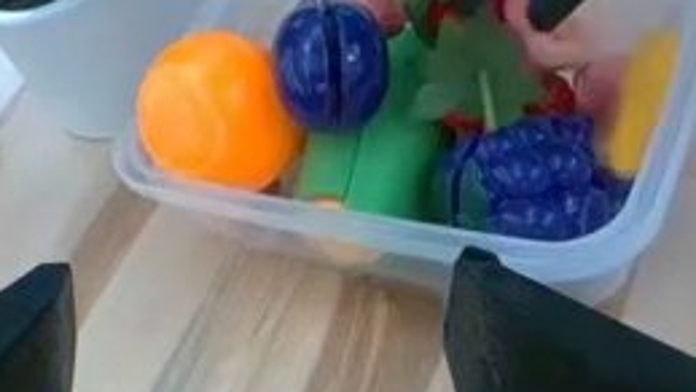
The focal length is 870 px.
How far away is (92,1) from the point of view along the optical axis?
329mm

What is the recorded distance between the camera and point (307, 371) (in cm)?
28.2

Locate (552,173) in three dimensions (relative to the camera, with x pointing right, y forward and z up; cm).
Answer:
(5.2, 24.7, 0.7)

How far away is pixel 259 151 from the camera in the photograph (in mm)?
275

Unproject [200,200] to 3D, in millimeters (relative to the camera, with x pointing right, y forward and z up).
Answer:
(-47, 269, -1)

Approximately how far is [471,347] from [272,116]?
0.592 ft

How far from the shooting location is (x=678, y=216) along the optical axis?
28.1 centimetres

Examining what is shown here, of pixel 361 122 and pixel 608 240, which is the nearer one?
pixel 608 240

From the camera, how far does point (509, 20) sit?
0.277 m

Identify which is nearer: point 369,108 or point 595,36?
point 369,108

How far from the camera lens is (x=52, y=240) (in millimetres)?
356

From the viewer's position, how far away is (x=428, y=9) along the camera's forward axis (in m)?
0.279

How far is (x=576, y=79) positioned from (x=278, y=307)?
4.73 inches

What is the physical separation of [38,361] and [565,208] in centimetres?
18.1

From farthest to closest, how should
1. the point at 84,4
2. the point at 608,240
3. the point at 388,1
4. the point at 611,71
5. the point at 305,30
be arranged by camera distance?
the point at 84,4
the point at 388,1
the point at 611,71
the point at 305,30
the point at 608,240

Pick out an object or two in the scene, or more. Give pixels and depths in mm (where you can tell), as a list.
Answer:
- clear tupperware [673,111]
- white plant pot [100,4]: 331 mm
- red strawberry [554,95]: 279 mm
- orange fruit [221,111]: 267 mm

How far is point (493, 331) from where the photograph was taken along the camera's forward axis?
0.097 meters

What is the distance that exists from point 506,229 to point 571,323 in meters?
0.154
